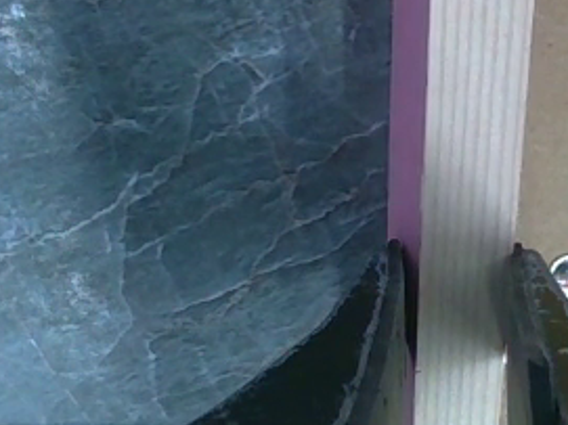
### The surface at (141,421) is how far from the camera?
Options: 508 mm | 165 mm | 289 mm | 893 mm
165 mm

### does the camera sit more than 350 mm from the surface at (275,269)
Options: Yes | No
No

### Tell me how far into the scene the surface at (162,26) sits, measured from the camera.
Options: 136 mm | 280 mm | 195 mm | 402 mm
136 mm

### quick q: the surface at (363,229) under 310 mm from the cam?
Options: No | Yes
Yes

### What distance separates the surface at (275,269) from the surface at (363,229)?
16 mm

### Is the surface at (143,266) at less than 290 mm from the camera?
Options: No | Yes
Yes

